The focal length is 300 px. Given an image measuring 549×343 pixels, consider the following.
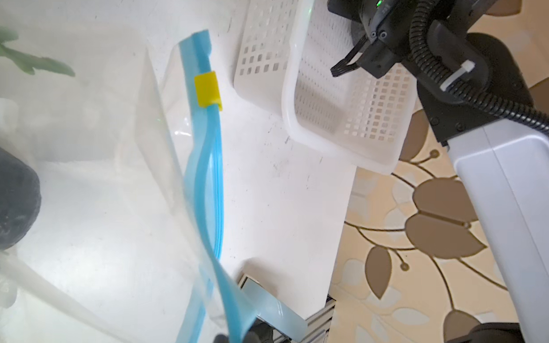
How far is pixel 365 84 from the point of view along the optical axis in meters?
0.540

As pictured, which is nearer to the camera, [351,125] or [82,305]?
[82,305]

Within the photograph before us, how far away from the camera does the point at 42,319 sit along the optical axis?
0.719 ft

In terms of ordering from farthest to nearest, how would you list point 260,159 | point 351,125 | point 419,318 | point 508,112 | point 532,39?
point 419,318 → point 532,39 → point 351,125 → point 260,159 → point 508,112

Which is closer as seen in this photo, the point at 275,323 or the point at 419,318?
the point at 275,323

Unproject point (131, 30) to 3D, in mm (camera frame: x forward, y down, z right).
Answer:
(228, -106, -116)

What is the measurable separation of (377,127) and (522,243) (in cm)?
31.1

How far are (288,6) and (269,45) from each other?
3.3 centimetres

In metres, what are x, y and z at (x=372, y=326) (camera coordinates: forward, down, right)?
(0.709, 0.336, 0.222)

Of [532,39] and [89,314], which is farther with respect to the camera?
[532,39]

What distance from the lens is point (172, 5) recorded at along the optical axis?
0.832ft

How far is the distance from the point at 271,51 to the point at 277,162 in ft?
0.607

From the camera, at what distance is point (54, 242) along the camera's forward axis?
217mm

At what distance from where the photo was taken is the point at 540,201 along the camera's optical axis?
229 millimetres

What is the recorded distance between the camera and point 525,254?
242 mm

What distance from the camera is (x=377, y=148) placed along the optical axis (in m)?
0.518

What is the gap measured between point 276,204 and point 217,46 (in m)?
0.230

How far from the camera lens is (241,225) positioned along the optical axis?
1.289 ft

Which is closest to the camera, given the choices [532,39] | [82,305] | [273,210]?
[82,305]

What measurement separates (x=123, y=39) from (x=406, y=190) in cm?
62.6

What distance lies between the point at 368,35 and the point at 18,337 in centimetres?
37.1

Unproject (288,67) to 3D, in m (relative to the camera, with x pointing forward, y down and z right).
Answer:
(0.244, -0.077, 0.009)

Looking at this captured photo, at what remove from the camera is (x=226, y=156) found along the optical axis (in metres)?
0.344
